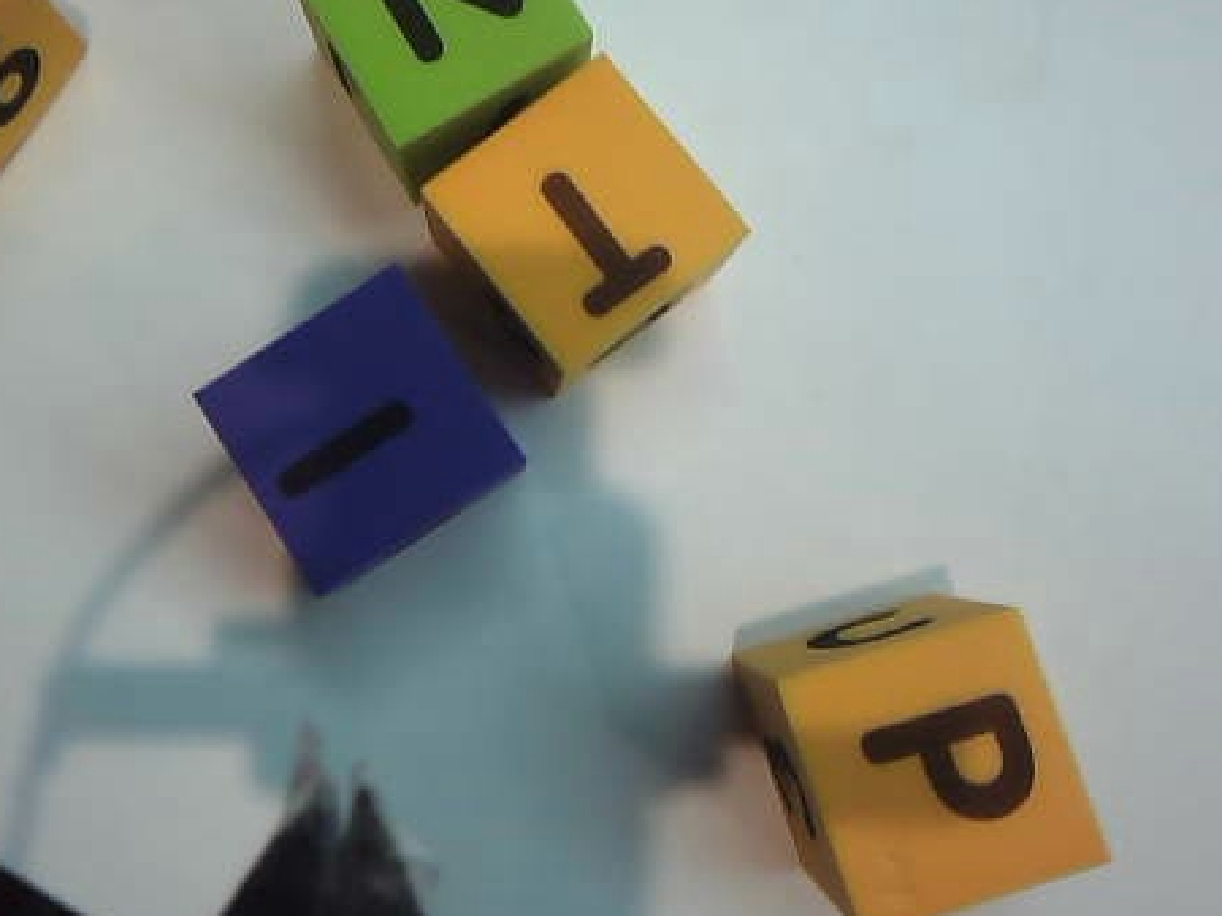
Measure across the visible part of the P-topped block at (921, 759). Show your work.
Real span: about 6.1 cm
Endpoints: (873, 611), (970, 907)
Span in pixels = sqrt((970 - 873)^2 + (907 - 611)^2) = 311 px
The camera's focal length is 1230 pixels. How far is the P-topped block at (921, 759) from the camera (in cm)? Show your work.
Depth = focal length * real span / span in pixels = 1230 * 6.1 / 311 = 24.1 cm
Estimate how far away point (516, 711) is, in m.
0.29
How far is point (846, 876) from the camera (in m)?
0.24
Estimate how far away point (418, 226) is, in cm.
31.1
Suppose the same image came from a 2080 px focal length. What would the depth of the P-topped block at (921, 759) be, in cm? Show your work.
Depth = focal length * real span / span in pixels = 2080 * 6.1 / 311 = 40.8 cm
